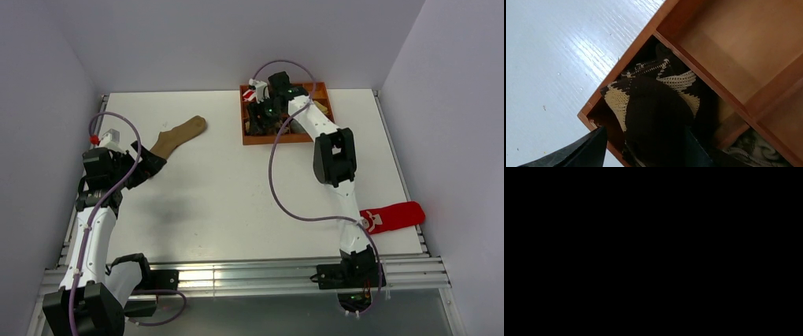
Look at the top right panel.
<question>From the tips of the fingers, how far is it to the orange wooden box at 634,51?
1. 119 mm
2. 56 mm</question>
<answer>2</answer>
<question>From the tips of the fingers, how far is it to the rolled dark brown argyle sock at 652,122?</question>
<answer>29 mm</answer>
